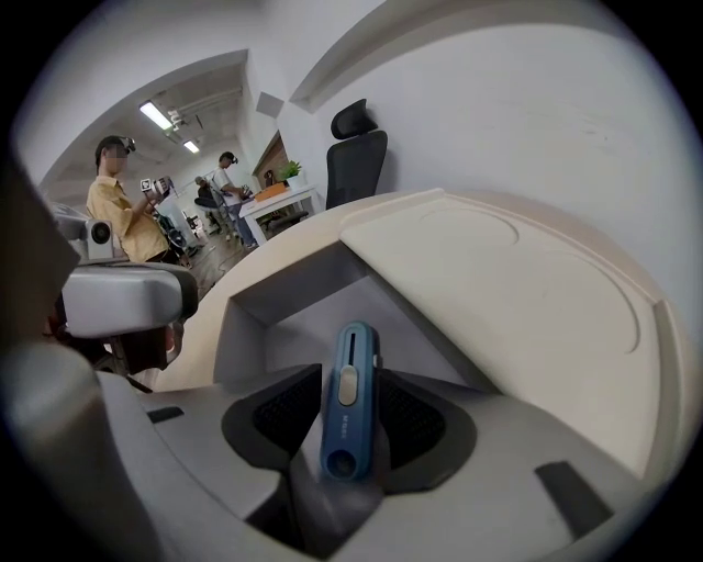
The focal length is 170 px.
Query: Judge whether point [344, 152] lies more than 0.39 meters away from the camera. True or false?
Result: True
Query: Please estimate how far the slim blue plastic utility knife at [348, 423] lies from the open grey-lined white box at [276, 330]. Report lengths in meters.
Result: About 0.127 meters
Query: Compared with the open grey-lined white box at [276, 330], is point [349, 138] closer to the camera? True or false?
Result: False
